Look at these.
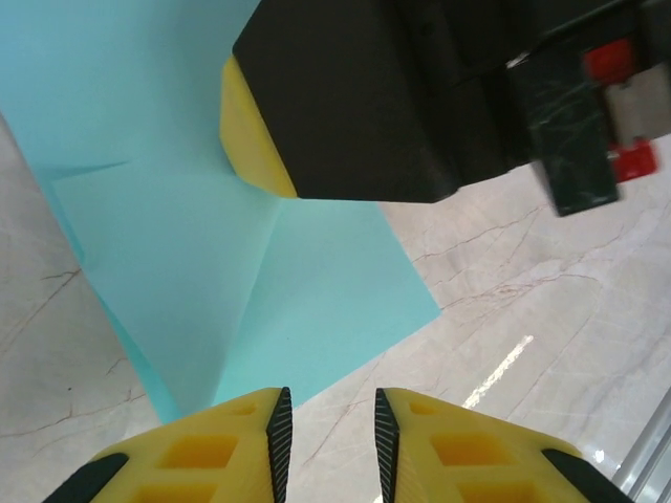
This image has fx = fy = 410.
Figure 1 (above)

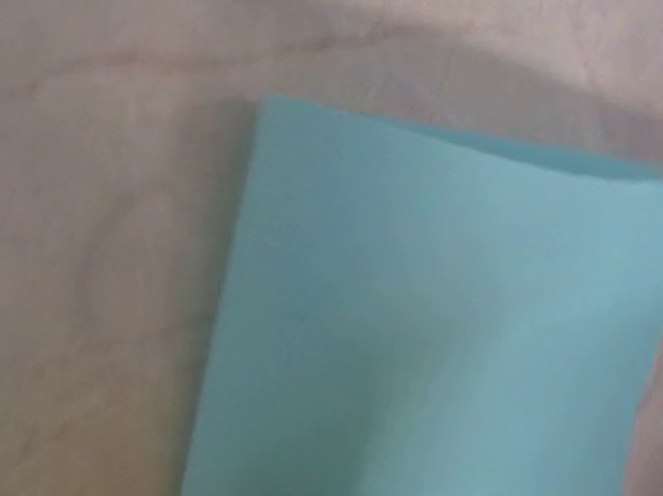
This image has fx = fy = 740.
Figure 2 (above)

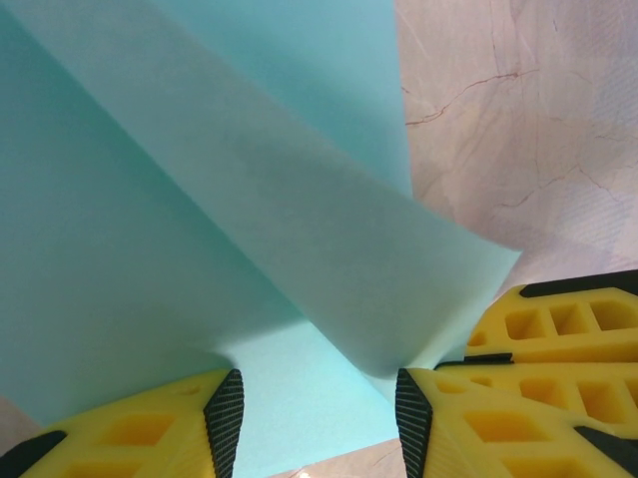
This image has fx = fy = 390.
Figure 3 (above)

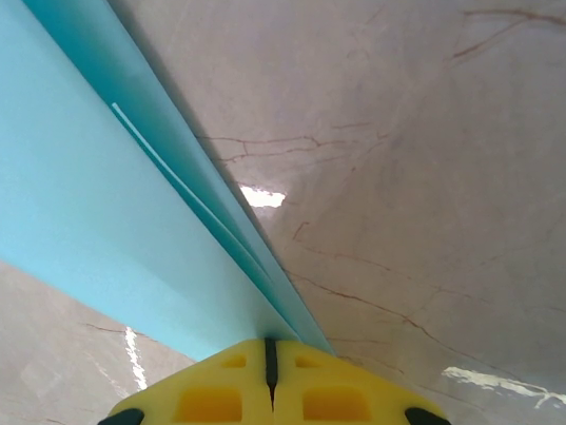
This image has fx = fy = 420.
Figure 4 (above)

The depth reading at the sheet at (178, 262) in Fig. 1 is 12.4 centimeters.
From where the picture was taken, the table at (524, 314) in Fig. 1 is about 19.3 centimeters away.
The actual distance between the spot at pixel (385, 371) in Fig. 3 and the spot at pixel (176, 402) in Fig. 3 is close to 6.3 centimeters.
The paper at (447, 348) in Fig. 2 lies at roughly 10.5 centimeters from the camera.
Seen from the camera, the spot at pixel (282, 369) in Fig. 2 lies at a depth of 8.7 centimeters.
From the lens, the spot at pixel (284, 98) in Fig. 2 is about 8.4 centimeters away.
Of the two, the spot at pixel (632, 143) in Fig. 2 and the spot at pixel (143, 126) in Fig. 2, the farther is the spot at pixel (632, 143) in Fig. 2.
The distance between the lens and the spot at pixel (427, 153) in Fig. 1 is 8.1 centimeters.
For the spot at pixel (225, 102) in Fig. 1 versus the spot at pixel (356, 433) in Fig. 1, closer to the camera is the spot at pixel (225, 102) in Fig. 1.
